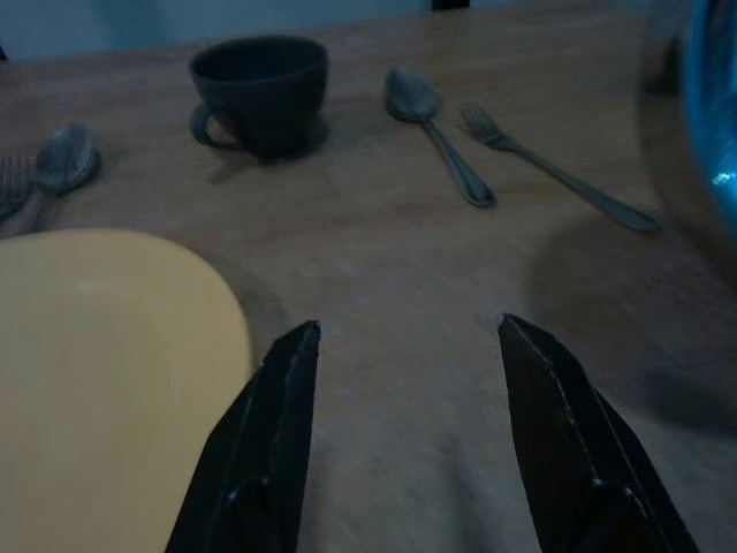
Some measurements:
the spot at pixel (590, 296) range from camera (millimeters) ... 224
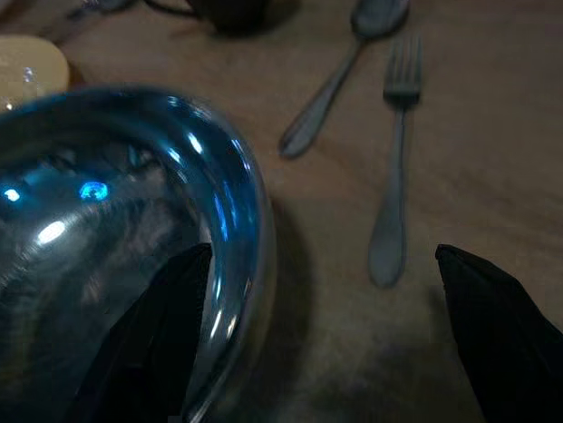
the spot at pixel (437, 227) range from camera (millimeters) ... 149
